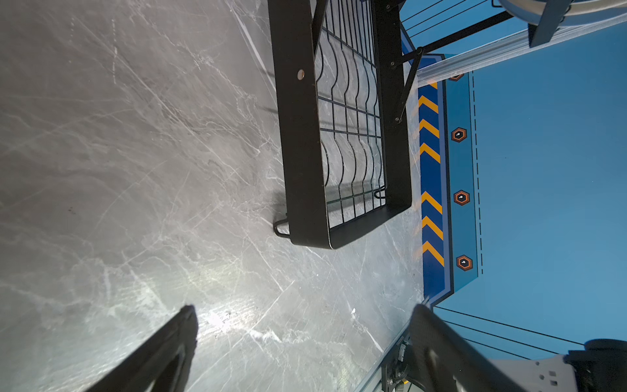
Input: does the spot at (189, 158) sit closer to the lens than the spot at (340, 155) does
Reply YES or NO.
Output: YES
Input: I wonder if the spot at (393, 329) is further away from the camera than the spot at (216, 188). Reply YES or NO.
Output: YES
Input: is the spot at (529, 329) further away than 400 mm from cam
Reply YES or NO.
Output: YES
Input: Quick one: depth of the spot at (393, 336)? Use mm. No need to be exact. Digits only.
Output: 510
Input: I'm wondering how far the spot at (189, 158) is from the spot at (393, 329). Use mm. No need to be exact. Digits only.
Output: 553
